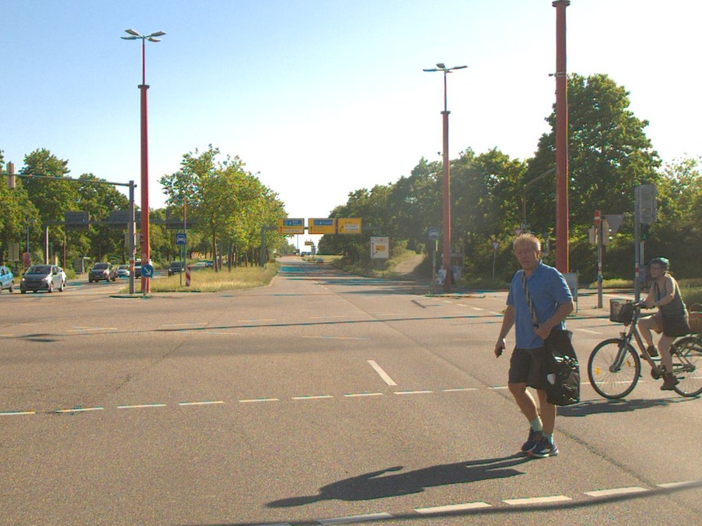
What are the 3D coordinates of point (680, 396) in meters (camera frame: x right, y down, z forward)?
(4.03, 1.56, 11.80)

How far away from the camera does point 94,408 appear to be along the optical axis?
10.1 meters

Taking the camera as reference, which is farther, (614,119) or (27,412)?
(614,119)

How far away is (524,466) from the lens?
24.7 ft

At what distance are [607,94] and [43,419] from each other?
206 feet

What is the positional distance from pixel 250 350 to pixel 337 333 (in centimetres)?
421

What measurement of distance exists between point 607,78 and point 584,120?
5.52m

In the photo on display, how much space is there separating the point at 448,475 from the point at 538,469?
0.70 metres

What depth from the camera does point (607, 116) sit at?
65818 millimetres

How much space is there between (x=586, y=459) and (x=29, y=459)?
15.0ft

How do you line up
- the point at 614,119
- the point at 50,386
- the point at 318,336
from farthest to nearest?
the point at 614,119 > the point at 318,336 > the point at 50,386

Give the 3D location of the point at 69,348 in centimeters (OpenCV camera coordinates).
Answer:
(-519, 150, 1694)

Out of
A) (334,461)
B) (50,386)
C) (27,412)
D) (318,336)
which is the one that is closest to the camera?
(334,461)

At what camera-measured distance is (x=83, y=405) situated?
10375 millimetres

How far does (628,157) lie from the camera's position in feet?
213

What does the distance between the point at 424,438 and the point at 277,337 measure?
1149 cm

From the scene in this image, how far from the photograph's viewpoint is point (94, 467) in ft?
23.1

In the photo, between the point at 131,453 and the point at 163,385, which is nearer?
the point at 131,453

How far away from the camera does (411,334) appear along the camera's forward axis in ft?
68.6

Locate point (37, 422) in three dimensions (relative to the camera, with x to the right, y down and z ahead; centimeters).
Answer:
(-316, 154, 927)

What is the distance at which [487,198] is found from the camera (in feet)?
247

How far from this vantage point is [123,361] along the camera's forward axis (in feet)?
48.2

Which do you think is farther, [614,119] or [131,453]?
[614,119]
